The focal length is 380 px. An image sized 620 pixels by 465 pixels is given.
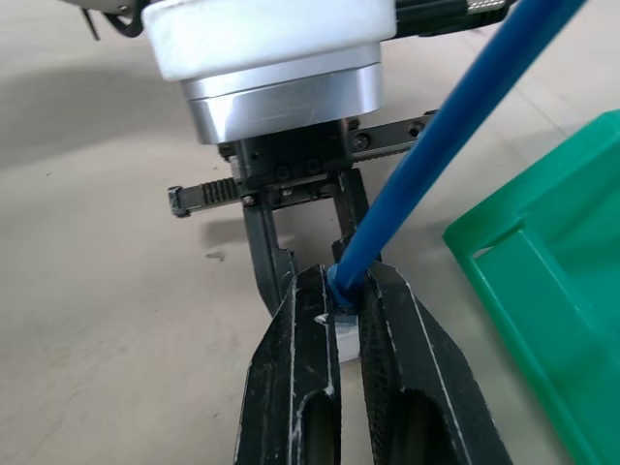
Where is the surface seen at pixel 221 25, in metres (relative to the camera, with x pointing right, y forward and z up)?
(-0.018, 0.080, 0.043)

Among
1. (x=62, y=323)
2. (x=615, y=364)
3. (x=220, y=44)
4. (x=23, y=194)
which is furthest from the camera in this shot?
(x=23, y=194)

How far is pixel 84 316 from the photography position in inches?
5.88

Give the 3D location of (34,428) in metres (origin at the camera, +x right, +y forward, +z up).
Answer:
(-0.092, 0.128, -0.067)

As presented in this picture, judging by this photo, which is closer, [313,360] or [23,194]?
[313,360]

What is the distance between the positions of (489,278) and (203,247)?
0.387ft

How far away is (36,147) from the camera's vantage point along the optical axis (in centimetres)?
19.7

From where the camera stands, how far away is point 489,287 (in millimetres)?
147

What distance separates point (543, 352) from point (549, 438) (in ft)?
0.091

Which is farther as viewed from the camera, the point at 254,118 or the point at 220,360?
the point at 220,360

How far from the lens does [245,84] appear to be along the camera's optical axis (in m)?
0.088

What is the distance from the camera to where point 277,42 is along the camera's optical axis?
0.081 metres

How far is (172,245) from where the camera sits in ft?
0.547

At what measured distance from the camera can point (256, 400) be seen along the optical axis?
0.199 ft

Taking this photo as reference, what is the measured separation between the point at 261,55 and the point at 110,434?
5.07 inches

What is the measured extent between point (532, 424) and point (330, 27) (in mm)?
137

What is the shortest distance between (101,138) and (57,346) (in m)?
0.111

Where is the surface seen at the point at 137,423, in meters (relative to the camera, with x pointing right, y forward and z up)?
(-0.058, 0.130, -0.066)

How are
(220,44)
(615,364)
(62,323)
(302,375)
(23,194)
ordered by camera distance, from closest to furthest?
(302,375)
(220,44)
(615,364)
(62,323)
(23,194)

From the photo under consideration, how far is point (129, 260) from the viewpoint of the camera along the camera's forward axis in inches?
6.41

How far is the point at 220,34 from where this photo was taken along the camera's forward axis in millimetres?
80

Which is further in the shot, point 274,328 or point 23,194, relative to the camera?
point 23,194

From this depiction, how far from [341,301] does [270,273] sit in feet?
0.173
